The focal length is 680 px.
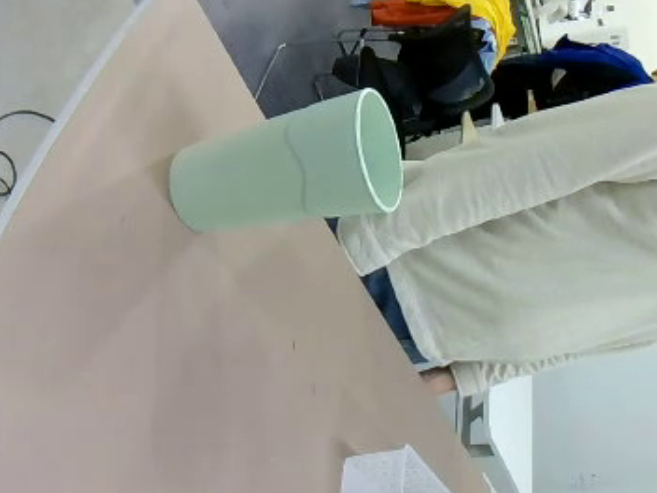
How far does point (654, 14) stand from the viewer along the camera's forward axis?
433.5cm

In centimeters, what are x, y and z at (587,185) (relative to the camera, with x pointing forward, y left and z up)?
(79.1, -31.5, 8.0)

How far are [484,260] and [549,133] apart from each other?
0.19m

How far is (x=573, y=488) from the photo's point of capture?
353.5 cm

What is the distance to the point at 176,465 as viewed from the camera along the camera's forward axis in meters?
0.46

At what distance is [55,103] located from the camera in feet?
4.71

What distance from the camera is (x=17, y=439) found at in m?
0.34

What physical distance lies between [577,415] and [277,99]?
7.124 ft

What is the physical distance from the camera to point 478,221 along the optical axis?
2.762 ft

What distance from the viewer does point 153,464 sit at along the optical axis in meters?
0.44

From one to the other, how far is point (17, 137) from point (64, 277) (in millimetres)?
1086

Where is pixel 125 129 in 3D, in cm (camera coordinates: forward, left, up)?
(46.9, 14.6, 8.5)

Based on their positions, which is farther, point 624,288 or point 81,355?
point 624,288

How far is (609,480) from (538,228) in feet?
10.58

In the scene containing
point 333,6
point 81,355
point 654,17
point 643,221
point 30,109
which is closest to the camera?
point 81,355

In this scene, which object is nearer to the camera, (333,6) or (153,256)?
(153,256)

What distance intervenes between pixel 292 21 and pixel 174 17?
7.190 ft

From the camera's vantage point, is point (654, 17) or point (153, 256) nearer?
point (153, 256)

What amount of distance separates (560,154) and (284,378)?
430mm

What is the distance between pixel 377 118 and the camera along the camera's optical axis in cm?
47.6

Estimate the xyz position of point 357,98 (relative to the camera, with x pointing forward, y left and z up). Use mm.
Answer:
(444, -18, 99)

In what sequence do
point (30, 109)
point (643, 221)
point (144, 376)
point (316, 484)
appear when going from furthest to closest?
1. point (30, 109)
2. point (643, 221)
3. point (316, 484)
4. point (144, 376)

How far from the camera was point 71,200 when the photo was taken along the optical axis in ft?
1.36
